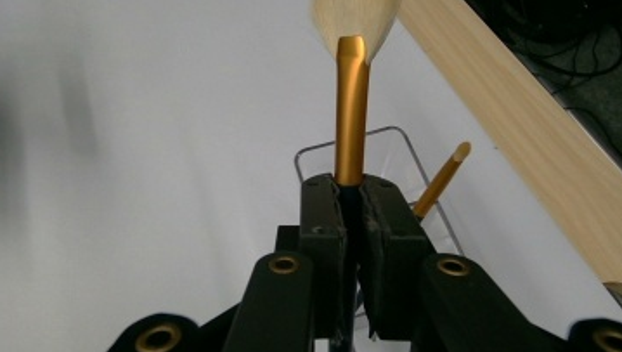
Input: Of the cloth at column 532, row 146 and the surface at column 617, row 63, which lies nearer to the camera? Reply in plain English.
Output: I can't find the cloth in this picture.
Input: Is the surface at column 577, row 224 more than 210 millimetres from where the picture was taken? (Y/N)
Output: Y
Input: Is it the surface at column 362, row 14 or the surface at column 520, row 21 that's closer to the camera? Reply in plain English.
Output: Between the surface at column 362, row 14 and the surface at column 520, row 21, the one that comes first in depth is the surface at column 362, row 14.
